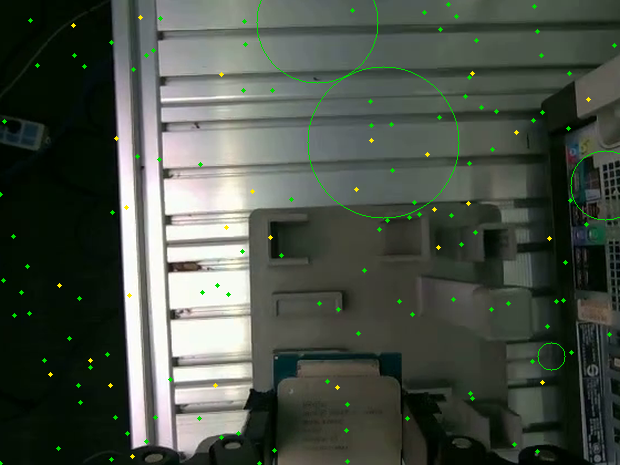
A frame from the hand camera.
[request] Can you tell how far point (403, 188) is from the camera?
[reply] 38.0 centimeters
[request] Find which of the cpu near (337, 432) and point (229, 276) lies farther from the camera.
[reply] point (229, 276)
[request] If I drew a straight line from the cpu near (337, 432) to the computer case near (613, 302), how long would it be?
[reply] 28.4 centimeters
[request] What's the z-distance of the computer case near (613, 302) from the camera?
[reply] 32.2 centimeters
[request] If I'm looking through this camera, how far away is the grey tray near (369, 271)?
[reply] 37.0 centimeters
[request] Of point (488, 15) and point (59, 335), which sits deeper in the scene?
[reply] point (59, 335)
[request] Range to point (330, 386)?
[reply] 14.4 centimeters
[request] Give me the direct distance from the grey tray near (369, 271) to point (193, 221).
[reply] 15.5 centimeters
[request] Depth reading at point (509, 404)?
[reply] 37.7 centimeters
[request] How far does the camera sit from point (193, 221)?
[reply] 37.3 centimeters
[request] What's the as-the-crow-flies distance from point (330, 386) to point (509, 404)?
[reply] 30.4 centimeters
